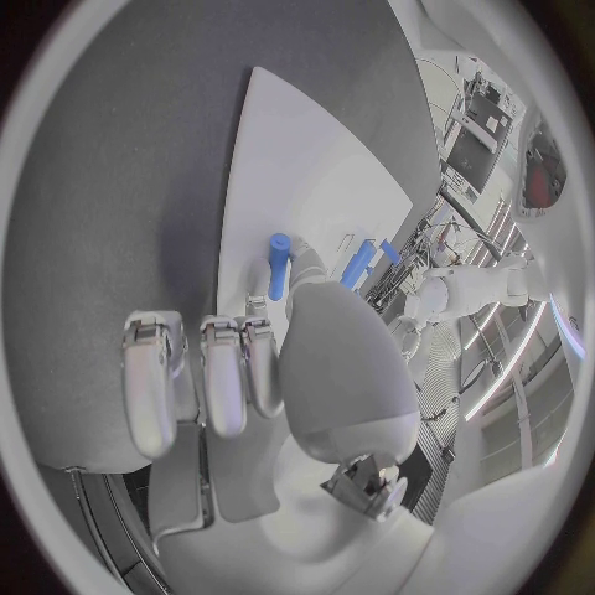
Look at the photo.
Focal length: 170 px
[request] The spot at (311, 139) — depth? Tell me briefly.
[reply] Depth: 82 mm.
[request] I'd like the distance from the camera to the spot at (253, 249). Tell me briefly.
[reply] Looks like 112 mm.
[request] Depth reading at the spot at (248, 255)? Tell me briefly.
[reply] Depth: 114 mm.
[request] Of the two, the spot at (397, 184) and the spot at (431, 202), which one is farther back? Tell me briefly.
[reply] The spot at (431, 202).
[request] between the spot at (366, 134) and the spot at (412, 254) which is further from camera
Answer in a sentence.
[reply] The spot at (412, 254) is deeper.
